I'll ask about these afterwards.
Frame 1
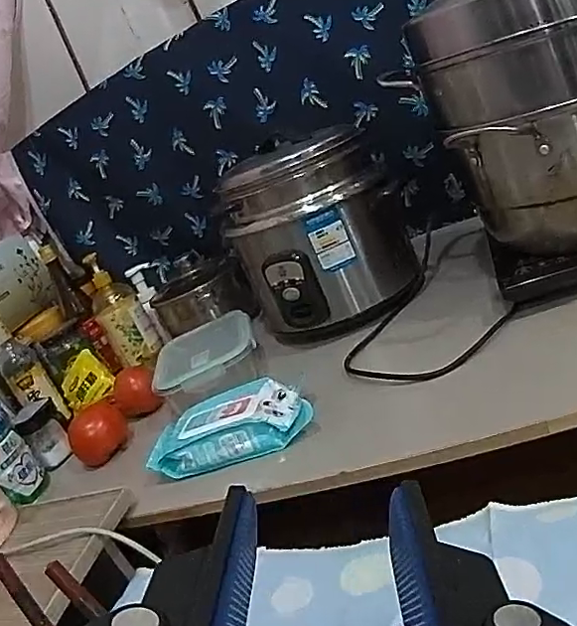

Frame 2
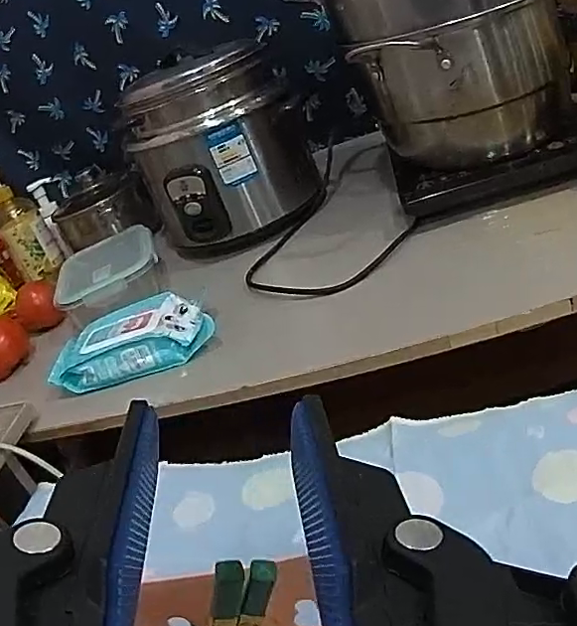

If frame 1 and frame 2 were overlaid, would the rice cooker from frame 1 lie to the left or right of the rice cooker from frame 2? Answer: right
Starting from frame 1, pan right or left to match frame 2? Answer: right
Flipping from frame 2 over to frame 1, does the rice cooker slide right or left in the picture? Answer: right
